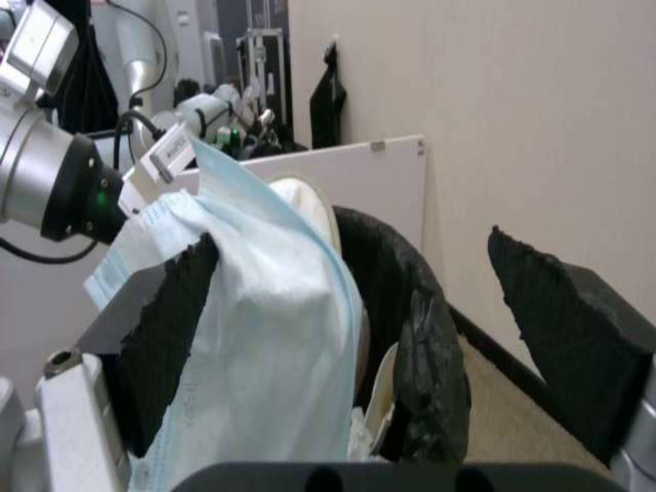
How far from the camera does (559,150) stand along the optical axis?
2.114 feet

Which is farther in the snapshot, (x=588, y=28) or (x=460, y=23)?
(x=460, y=23)

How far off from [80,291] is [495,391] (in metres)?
0.948

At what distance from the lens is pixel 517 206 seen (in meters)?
0.748

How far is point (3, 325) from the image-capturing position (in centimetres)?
63.8

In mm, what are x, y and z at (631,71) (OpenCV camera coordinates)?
(477, -209, 527)

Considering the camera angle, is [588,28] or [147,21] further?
[147,21]

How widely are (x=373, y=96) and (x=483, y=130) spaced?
481mm

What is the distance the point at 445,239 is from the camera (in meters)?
0.981

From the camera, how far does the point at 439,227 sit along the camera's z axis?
998 millimetres

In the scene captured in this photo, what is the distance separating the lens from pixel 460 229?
91.9 cm

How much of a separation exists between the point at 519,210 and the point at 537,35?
0.268 m

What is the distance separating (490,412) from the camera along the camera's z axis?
77.1 cm

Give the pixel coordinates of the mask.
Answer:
(273,329)

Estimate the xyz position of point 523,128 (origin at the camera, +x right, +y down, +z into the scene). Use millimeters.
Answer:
(410, -189, 701)

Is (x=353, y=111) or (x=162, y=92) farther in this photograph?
(x=353, y=111)

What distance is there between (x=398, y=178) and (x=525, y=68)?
1.225 ft

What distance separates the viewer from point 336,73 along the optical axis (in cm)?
139.2
